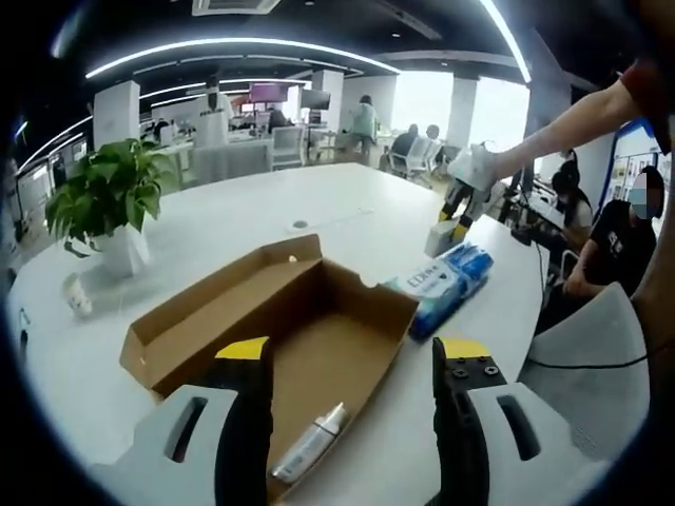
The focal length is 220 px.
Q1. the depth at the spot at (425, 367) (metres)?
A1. 0.269 m.

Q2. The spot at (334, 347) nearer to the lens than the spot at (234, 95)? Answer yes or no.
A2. Yes.

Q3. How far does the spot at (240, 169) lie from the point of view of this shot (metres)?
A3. 1.033 m.

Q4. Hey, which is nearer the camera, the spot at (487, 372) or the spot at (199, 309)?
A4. The spot at (487, 372).

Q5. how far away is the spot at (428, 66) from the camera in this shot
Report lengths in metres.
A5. 3.873 m.

